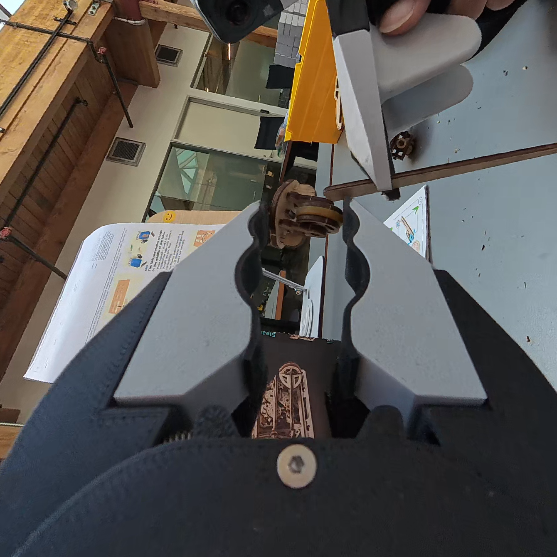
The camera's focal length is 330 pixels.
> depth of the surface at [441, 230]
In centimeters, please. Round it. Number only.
22
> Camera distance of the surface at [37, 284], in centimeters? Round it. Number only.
415
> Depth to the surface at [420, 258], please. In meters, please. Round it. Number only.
0.10
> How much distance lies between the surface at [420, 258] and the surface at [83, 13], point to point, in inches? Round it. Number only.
216
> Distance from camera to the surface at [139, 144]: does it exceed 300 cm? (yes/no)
Yes.
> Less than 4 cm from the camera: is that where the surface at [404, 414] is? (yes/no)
No.
